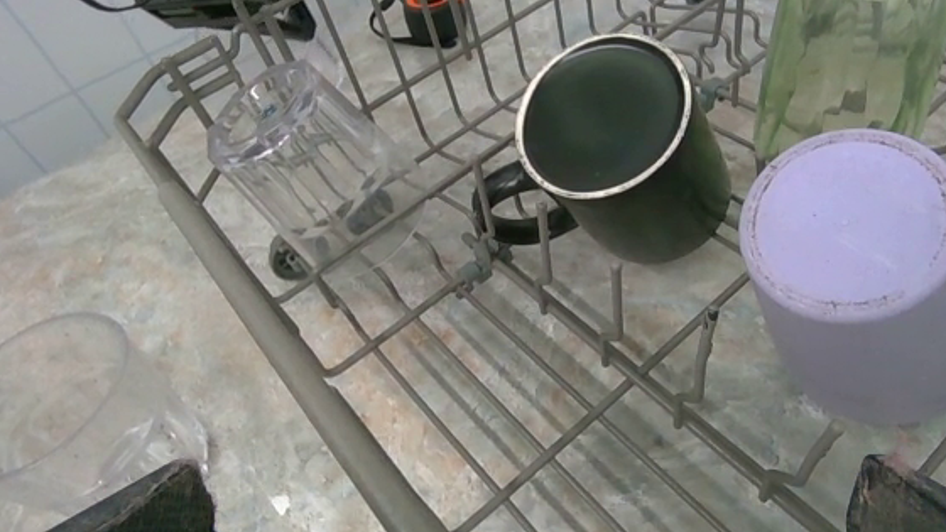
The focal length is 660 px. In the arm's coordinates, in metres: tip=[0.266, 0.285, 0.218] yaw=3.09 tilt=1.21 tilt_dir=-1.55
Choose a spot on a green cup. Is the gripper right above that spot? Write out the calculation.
Green cup: at (855, 0)
Going straight down, the gripper lands: below the image
Error right in the image ≈ 0.123 m
Error up in the image ≈ 0.212 m
Image right, in the arm's axes = (cos(yaw), sin(yaw)) = (cos(3.09), sin(3.09)) = (-0.999, 0.052)
Image up, in the arm's axes = (-sin(yaw), cos(yaw)) = (-0.052, -0.999)
Move = error right × image right + error up × image up = 0.123 × (-0.999, 0.052) + 0.212 × (-0.052, -0.999) = (-0.134, -0.205) m
Goal = tip + move = (0.266, 0.285) + (-0.134, -0.205) = (0.132, 0.080) m
Length of the move = √((-0.134)² + (-0.205)²) = 0.245 m
Lined up (within 0.02 m)? 0.245 ≥ 0.02, so no
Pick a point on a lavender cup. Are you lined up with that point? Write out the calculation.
Lavender cup: at (862, 271)
Going straight down, the gripper lands: below the image
Error right in the image ≈ 0.084 m
Error up in the image ≈ 0.083 m
Image right, in the arm's axes = (cos(yaw), sin(yaw)) = (cos(3.09), sin(3.09)) = (-0.999, 0.052)
Image up, in the arm's axes = (-sin(yaw), cos(yaw)) = (-0.052, -0.999)
Move = error right × image right + error up × image up = 0.084 × (-0.999, 0.052) + 0.083 × (-0.052, -0.999) = (-0.088, -0.079) m
Goal = tip + move = (0.266, 0.285) + (-0.088, -0.079) = (0.178, 0.206) m
Length of the move = √((-0.088)² + (-0.079)²) = 0.118 m
Lined up (within 0.02 m)? 0.118 ≥ 0.02, so no
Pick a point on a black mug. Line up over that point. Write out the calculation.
Black mug: at (617, 154)
Going straight down, the gripper lands: below the image
Error right in the image ≈ 0.023 m
Error up in the image ≈ 0.182 m
Image right, in the arm's axes = (cos(yaw), sin(yaw)) = (cos(3.09), sin(3.09)) = (-0.999, 0.052)
Image up, in the arm's axes = (-sin(yaw), cos(yaw)) = (-0.052, -0.999)
Move = error right × image right + error up × image up = 0.023 × (-0.999, 0.052) + 0.182 × (-0.052, -0.999) = (-0.032, -0.181) m
Goal = tip + move = (0.266, 0.285) + (-0.032, -0.181) = (0.234, 0.104) m
Length of the move = √((-0.032)² + (-0.181)²) = 0.184 m
Lined up to begin with (within 0.02 m)? 0.184 ≥ 0.02, so no
